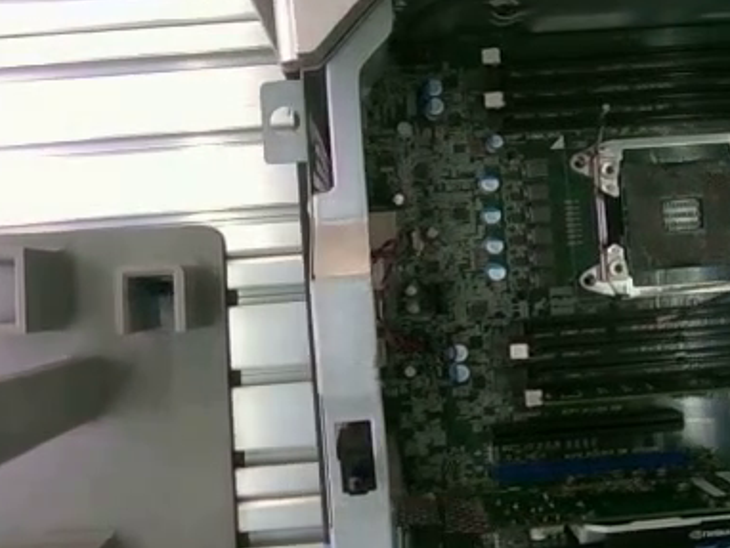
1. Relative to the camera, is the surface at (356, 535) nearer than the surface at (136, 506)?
yes
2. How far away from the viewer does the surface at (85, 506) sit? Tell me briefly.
Somewhere near 14.7 inches.
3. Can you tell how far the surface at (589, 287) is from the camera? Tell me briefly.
Close to 14.0 inches.
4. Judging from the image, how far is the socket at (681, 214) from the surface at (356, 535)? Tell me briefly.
Looks like 9.1 inches.
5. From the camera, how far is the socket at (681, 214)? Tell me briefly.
Somewhere near 13.8 inches.
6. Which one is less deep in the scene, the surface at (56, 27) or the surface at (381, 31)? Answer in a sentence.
The closer one is the surface at (381, 31).
